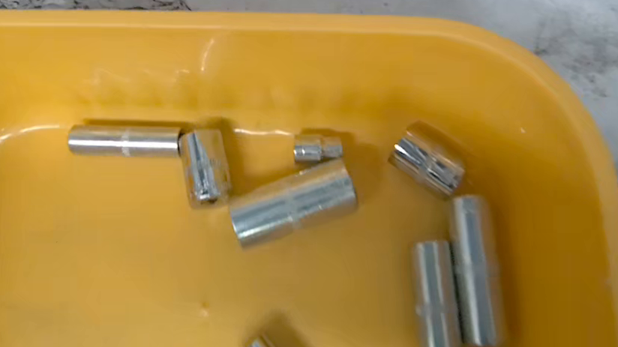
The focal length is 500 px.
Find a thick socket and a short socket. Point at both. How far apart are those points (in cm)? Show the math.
Thick socket: at (310, 196), depth ~ 18.3 cm
Short socket: at (205, 159), depth ~ 19.2 cm
Offset in the image plane ~ 4.2 cm
Depth offset = 19.2 - 18.3 = 0.9 cm
Straight-line distance = sqrt(offset in the image plane**2 + depth offset**2) = sqrt(4.2**2 + 0.9**2) = 4.3 cm
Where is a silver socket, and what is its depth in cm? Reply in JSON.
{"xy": [439, 333], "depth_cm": 17.2}
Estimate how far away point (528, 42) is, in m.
0.213
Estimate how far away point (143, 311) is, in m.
0.194
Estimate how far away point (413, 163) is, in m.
0.188
